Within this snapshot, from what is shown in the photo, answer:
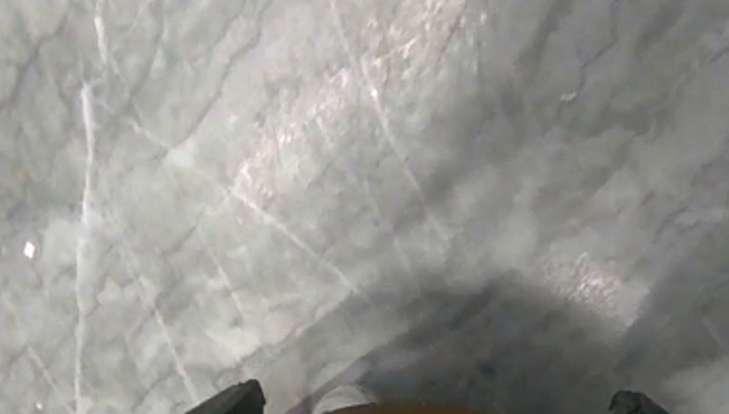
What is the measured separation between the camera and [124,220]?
0.181 meters

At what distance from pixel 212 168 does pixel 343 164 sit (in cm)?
2.8

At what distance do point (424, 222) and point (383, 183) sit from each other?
0.033 ft

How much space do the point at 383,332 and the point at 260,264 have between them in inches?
1.12

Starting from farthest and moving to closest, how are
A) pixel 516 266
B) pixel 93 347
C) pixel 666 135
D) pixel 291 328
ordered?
pixel 93 347
pixel 291 328
pixel 516 266
pixel 666 135

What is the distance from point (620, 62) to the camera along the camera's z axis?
0.129 metres

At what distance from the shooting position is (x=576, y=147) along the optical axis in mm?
137

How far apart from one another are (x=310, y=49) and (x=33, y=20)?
5.6 centimetres

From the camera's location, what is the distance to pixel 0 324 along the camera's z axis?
0.211 m

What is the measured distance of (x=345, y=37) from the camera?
0.145 meters

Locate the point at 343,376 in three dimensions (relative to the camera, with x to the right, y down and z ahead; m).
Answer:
(-0.004, 0.036, 0.178)

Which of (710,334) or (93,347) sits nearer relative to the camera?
(710,334)

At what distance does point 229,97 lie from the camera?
0.159 m

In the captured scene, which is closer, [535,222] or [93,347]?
[535,222]

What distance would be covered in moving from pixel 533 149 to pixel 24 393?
0.495 ft

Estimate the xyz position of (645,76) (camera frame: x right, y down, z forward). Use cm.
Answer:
(4.4, -2.0, 12.8)

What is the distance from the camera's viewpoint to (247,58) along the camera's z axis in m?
0.154

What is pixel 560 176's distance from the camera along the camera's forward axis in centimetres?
14.1

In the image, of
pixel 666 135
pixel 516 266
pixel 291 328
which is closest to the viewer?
pixel 666 135

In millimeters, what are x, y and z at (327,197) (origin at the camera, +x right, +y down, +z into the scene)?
(-6, -1, 160)

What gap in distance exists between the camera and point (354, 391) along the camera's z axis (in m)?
0.179

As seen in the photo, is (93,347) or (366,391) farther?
(93,347)

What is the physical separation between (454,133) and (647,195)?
0.112 feet
